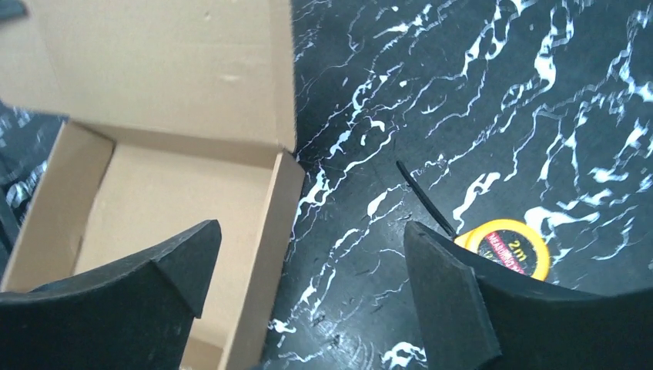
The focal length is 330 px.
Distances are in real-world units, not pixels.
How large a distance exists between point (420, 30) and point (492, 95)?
101 mm

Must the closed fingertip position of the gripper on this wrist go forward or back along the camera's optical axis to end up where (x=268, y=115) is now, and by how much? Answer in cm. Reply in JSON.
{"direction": "forward", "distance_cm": 11.9}

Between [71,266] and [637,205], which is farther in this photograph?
[71,266]

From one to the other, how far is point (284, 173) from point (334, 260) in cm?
9.0

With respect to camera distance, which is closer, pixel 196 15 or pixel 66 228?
pixel 196 15

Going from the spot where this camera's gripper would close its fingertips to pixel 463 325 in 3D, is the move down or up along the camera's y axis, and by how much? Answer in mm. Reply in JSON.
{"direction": "down", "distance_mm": 18}

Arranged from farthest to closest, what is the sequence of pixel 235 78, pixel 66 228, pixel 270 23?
pixel 66 228, pixel 235 78, pixel 270 23

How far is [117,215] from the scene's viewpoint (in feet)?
1.263

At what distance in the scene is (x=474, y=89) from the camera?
303mm

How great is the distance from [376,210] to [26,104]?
374mm

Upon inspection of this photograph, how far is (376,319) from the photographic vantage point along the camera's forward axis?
279 millimetres

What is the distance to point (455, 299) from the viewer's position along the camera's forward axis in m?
0.092

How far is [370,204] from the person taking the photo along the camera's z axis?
1.000ft

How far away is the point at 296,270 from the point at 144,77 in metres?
0.221

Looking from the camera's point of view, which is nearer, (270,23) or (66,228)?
(270,23)

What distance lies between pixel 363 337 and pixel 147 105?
11.13 inches

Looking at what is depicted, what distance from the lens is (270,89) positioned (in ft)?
0.845

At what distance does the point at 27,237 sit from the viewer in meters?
0.335

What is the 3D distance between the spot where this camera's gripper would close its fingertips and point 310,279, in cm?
16.7

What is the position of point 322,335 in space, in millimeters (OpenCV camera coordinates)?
(-4, 127, 288)

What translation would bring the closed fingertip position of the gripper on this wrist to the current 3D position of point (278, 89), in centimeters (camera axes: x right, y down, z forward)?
(-2.9, -9.3, 10.6)

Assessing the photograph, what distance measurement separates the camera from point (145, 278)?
8.8 cm

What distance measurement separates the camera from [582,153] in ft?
0.866

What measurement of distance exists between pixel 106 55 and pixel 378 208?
28.1 cm

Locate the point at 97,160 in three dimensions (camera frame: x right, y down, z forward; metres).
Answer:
(-0.269, -0.032, 0.388)

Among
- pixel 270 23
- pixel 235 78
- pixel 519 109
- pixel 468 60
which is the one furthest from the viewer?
pixel 468 60

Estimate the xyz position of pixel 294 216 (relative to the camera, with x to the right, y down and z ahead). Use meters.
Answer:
(-0.031, 0.027, 0.323)
